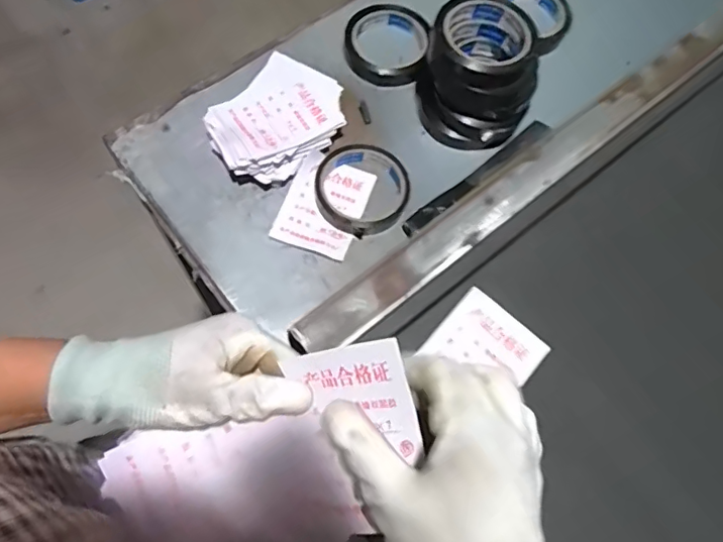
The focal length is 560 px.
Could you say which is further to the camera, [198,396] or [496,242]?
[496,242]

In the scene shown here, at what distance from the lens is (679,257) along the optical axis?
515mm

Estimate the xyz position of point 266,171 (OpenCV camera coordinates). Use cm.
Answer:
(-9.4, -9.7, 54.4)

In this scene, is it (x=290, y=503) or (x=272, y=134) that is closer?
(x=290, y=503)

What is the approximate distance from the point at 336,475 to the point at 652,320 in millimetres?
339

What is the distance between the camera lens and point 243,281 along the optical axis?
1.730 feet

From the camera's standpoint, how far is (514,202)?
1.631 ft

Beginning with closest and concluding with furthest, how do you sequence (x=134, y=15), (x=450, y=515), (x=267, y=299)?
(x=450, y=515), (x=267, y=299), (x=134, y=15)

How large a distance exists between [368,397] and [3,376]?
207mm

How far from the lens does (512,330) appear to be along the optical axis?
467 mm

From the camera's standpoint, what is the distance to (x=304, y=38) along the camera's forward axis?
62.3 centimetres

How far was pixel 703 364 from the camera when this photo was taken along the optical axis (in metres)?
0.50

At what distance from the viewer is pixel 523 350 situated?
46.3 cm

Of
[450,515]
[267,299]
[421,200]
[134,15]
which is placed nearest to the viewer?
[450,515]

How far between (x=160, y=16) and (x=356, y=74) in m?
1.38

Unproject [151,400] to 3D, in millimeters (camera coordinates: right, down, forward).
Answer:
(-117, 72, 311)

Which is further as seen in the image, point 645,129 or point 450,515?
point 645,129

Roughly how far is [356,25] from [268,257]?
291 millimetres

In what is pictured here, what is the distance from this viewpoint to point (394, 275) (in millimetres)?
459

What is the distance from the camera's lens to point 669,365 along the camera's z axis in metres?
0.51

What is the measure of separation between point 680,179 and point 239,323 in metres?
0.41

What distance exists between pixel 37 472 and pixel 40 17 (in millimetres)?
1801

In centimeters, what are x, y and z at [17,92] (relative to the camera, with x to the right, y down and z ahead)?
(-97.6, -50.6, 154.3)
